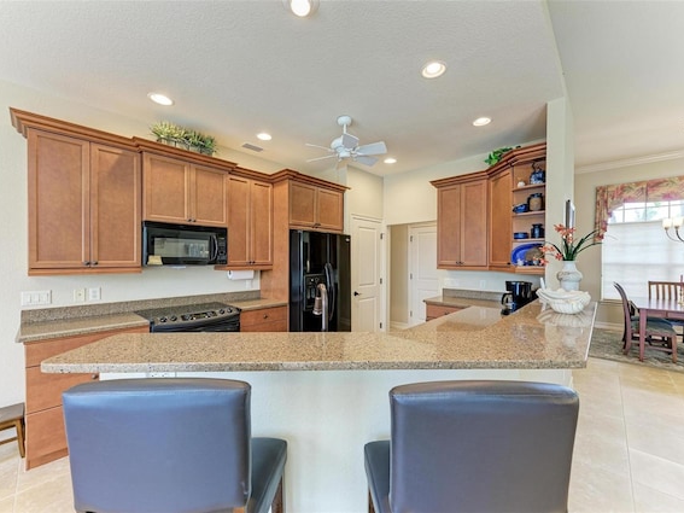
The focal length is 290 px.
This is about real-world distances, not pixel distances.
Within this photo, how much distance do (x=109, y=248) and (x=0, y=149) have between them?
1044 millimetres

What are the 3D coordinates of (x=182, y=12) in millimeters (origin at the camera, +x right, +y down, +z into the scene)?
(-927, -1417, 1682)

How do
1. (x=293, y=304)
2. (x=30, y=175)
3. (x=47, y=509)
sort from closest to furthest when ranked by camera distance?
(x=47, y=509) < (x=30, y=175) < (x=293, y=304)

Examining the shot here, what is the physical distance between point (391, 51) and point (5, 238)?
10.8 feet

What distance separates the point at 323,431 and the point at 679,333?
6044 millimetres

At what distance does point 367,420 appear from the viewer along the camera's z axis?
4.28 ft

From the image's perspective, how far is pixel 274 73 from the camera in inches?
88.1

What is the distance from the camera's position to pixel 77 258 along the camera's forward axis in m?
2.36

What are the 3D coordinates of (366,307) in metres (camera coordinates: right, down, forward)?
(0.40, 0.84, 4.80)

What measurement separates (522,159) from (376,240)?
2.47 m

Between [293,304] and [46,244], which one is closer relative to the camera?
[46,244]

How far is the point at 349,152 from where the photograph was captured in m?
2.87

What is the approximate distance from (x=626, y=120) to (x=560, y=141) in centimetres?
184

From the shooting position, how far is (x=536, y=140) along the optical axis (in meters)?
3.48

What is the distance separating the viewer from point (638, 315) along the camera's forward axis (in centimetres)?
423

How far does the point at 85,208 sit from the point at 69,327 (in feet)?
3.15

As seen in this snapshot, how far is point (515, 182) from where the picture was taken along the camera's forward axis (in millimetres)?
3222

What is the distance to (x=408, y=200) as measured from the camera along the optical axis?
15.9 feet

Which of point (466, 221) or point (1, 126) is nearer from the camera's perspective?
point (1, 126)

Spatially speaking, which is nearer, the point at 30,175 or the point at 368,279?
the point at 30,175

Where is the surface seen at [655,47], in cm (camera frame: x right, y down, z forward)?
(242, -161, 226)

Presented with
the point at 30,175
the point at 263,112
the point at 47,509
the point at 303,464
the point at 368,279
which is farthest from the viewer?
the point at 368,279

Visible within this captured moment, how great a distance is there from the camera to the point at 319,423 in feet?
4.27
